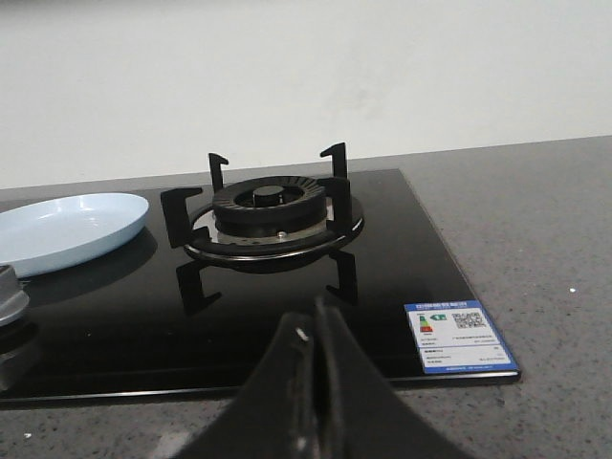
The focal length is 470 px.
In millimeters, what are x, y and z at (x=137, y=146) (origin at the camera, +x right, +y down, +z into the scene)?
(-256, -111, 730)

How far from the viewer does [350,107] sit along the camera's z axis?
70.3 cm

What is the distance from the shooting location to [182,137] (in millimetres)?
724

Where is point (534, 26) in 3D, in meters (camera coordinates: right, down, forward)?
(0.321, -0.267, 0.660)

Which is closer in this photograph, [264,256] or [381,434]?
[381,434]

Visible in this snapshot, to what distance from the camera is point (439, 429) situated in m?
0.215

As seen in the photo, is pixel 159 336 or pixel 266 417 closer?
pixel 266 417

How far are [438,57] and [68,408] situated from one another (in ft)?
2.048

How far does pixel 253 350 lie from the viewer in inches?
10.84

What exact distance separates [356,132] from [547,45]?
0.953ft

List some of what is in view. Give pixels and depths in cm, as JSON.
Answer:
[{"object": "energy label", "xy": [460, 337], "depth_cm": 26.4}]

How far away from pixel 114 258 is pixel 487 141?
1.832 feet

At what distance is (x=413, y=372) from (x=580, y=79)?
2.055ft

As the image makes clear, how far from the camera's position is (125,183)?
71.6cm

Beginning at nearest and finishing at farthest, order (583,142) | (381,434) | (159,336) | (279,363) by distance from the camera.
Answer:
(381,434)
(279,363)
(159,336)
(583,142)

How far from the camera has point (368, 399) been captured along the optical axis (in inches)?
2.97

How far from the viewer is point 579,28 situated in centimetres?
66.1

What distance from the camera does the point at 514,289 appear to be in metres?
0.322
